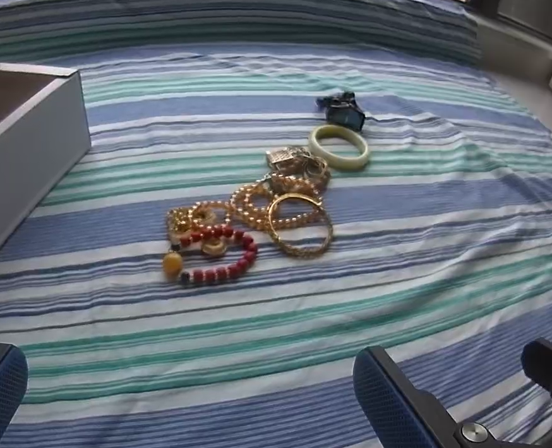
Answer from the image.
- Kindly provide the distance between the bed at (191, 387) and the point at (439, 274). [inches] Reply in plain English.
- From the bed at (191, 387) to the point at (439, 274) it is 9.9 inches.
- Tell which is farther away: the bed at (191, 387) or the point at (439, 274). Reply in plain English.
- Ranking the bed at (191, 387) and the point at (439, 274) by depth, the farther comes out as the point at (439, 274).
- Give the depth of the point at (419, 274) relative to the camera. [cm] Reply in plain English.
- The camera sees the point at (419, 274) at a depth of 36.0 centimeters.
